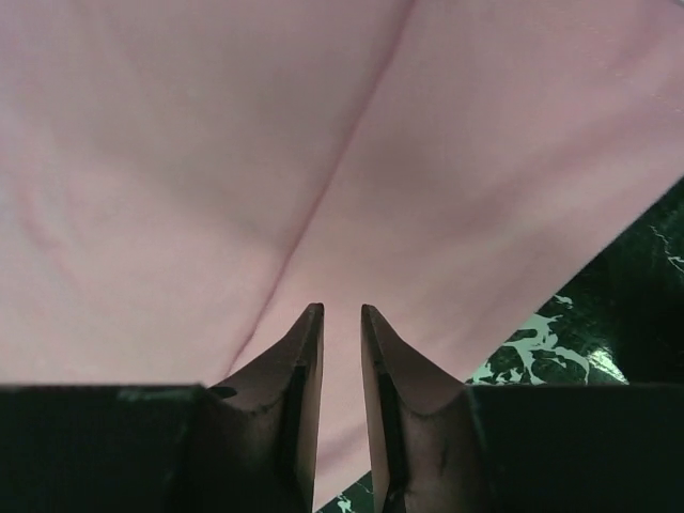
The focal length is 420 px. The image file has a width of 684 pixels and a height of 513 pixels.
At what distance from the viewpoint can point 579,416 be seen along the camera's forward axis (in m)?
0.033

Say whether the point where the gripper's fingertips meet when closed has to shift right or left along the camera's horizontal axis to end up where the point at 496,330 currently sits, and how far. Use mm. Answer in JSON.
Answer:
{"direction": "right", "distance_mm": 70}

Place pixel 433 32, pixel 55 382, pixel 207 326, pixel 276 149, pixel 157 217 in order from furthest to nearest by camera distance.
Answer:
pixel 55 382
pixel 207 326
pixel 157 217
pixel 276 149
pixel 433 32

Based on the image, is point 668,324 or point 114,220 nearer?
point 668,324

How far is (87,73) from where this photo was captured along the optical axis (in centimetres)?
17.4

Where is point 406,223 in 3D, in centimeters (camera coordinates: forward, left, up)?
(17.8, -2.6, 1.6)

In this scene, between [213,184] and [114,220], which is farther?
[114,220]

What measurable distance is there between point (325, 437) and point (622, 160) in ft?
0.678

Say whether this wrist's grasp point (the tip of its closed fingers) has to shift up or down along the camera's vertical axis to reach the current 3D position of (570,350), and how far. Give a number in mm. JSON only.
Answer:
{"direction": "down", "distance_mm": 22}

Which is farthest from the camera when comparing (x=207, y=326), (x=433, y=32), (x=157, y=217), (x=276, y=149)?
(x=207, y=326)

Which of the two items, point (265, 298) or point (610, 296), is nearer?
point (610, 296)

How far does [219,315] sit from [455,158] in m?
0.144

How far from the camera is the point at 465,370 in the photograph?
20.5 centimetres

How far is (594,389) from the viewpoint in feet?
0.112

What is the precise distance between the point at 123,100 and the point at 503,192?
0.534 feet

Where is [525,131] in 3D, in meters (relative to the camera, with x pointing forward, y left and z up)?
(0.151, -0.065, 0.047)

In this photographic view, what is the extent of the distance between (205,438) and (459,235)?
150 millimetres

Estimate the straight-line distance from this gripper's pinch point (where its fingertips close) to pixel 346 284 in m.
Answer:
0.050

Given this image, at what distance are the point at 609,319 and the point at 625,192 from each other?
0.191 ft

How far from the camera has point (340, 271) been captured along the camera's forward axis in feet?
0.643

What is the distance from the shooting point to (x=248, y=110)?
0.551 feet

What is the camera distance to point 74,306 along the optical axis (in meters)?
0.244

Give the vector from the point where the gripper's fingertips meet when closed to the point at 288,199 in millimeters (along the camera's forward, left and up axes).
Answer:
(34, 24, 46)

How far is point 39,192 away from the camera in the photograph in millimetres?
210

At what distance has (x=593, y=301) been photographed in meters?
0.178

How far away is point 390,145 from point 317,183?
0.034 m

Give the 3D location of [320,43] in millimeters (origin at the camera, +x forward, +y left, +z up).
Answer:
(150, 9, 79)
